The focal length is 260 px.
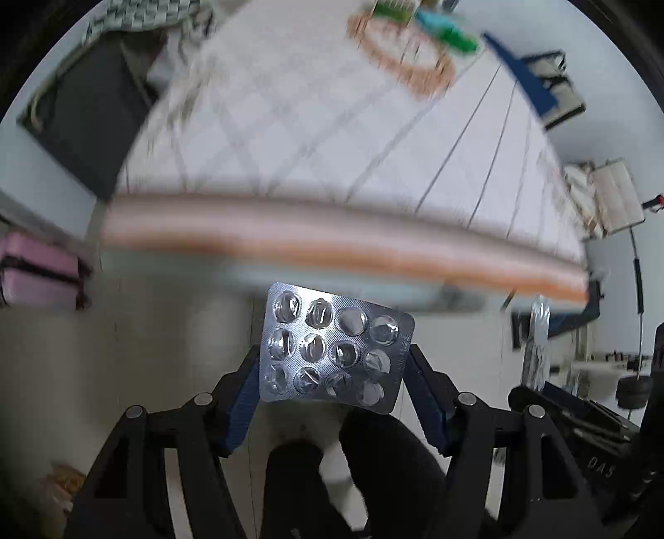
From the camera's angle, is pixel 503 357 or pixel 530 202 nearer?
pixel 530 202

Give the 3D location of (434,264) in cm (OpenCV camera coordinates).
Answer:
(10.2, -1.2, 23.5)

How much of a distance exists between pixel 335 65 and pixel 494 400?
137.0 centimetres

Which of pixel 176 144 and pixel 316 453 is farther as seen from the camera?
pixel 316 453

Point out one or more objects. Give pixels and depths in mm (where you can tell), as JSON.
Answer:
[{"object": "table", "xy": [332, 137], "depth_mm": 237}, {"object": "green box", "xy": [394, 8]}, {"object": "pink case", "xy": [37, 270]}, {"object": "foil sheet", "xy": [539, 344]}, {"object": "blue chair", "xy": [535, 86]}, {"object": "blue-green packet", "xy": [446, 32]}]

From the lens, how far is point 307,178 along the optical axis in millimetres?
224

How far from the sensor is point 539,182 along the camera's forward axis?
0.318 meters

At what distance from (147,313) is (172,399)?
318mm

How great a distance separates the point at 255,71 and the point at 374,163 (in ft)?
0.667

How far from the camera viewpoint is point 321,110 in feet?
0.790

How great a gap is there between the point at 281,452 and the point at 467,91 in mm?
1048

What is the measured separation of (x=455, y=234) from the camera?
24.6 centimetres

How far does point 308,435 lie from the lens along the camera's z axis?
74.6cm

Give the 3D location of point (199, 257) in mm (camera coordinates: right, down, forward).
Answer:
(-113, -17, 197)

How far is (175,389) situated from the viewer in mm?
700

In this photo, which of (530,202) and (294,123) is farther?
(530,202)

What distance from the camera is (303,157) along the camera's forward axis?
0.227 metres

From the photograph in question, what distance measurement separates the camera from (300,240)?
21.2 centimetres
